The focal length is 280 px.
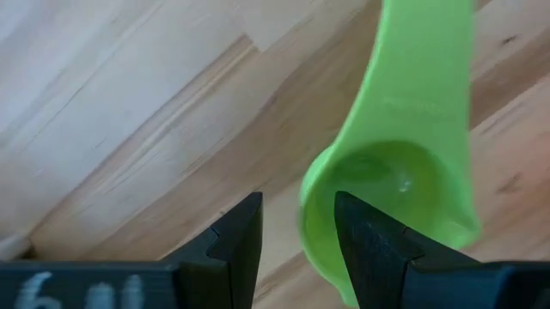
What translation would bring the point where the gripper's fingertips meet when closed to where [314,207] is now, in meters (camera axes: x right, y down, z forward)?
(0.006, 0.003, 0.011)

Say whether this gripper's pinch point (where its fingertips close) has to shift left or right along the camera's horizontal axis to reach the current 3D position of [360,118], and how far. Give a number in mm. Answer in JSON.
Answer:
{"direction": "right", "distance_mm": 19}

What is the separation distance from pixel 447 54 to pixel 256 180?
0.093 metres

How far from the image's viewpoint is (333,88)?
0.125 m

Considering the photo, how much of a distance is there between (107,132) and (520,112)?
0.194 metres

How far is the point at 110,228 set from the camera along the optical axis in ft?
0.468

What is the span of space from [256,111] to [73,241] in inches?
4.66

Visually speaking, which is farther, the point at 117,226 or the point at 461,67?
the point at 117,226

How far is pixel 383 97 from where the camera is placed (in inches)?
3.71

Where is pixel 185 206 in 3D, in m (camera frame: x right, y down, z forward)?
(-0.046, 0.025, 0.140)

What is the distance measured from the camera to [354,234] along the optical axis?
0.086m

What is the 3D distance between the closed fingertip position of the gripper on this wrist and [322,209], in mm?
18

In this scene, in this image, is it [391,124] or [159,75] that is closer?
[391,124]

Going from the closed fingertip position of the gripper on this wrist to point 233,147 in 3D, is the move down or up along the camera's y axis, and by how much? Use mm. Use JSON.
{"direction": "up", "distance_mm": 24}

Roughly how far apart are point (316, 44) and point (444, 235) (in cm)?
9.6

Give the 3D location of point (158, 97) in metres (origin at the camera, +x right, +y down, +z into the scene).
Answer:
(-0.054, -0.027, 0.126)

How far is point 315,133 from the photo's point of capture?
13.0 centimetres

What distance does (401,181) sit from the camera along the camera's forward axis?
12.4 centimetres

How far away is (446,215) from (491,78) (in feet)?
0.220

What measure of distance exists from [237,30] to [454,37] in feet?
0.270

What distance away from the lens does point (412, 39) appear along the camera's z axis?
93 millimetres

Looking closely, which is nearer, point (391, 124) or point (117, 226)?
point (391, 124)

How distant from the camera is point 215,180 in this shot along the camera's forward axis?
5.37 inches

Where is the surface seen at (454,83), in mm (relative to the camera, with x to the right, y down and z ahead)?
(61, -25, 95)

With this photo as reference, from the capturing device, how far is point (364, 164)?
0.123 metres
